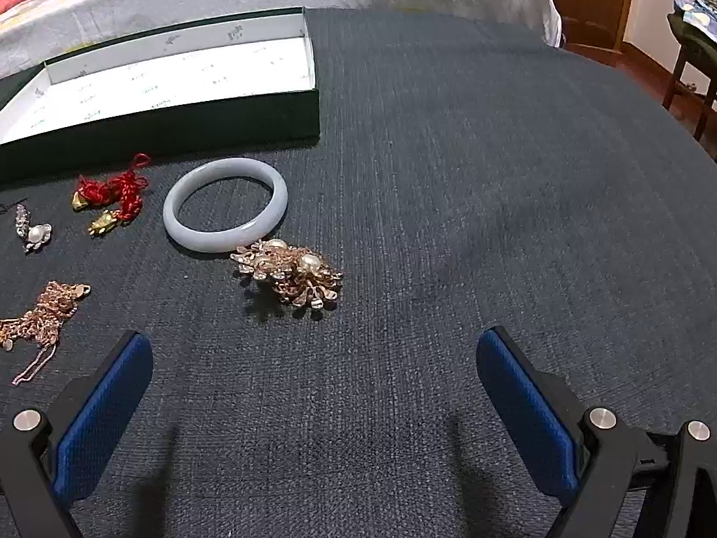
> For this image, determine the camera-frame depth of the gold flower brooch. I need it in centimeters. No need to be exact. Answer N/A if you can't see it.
17 cm.
